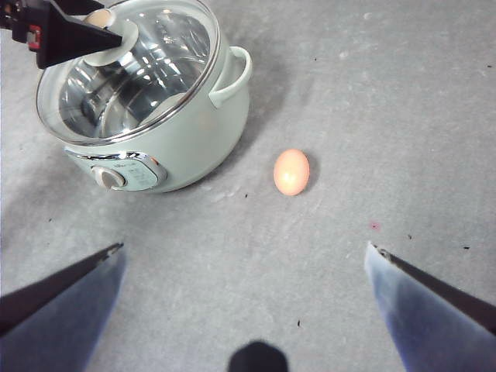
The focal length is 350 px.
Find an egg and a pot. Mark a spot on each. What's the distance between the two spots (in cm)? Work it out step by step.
Egg: pixel (291, 172), depth ~ 40.1 cm
Pot: pixel (178, 132), depth ~ 37.5 cm
Difference across the image ~ 13.1 cm
Depth difference = 40.1 - 37.5 = 2.6 cm
Total distance = sqrt(difference across the image**2 + depth difference**2) = sqrt(13.1**2 + 2.6**2) = 13.4 cm
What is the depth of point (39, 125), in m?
0.62
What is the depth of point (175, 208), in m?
0.46
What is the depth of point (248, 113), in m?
0.50
